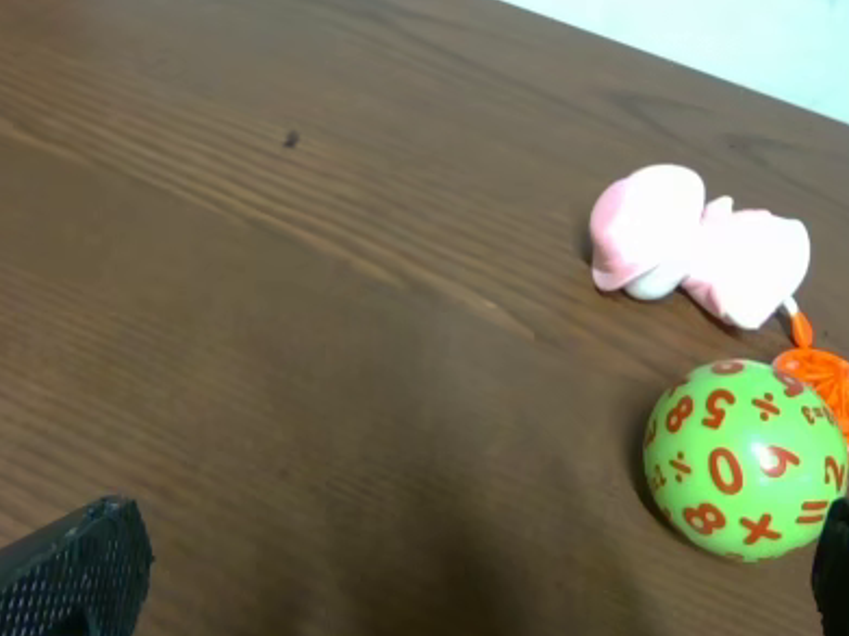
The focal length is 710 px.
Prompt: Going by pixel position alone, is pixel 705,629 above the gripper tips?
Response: No.

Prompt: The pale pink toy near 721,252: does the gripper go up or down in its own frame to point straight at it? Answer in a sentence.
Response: To aim directly at the pale pink toy near 721,252, the end effector must shift, in its own frame, down.

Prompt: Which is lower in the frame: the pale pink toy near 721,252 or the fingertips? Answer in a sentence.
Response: The fingertips are lower in the frame.

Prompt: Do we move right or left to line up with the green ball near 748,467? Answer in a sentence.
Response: Relative to the end effector, the green ball near 748,467 falls on the right.

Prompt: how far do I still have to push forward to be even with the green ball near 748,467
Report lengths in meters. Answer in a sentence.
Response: Along the gripper's pointing direction, the green ball near 748,467 lies ahead of the fingertips by 0.096 m.

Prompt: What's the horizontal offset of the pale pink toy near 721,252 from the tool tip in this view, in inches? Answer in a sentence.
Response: Centering the tool tip on the pale pink toy near 721,252 calls for a sideways translation of 4.6 in right.

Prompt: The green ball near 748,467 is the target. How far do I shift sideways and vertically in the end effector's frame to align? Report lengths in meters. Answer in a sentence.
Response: The sideways and vertical offset from the gripper's axis to the green ball near 748,467 is 0.085 m right and 0.070 m down.

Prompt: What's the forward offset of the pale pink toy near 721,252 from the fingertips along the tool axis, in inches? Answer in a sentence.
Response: Only counting the approach direction, the pale pink toy near 721,252 is forward of the fingertip plane by 9.1 in.

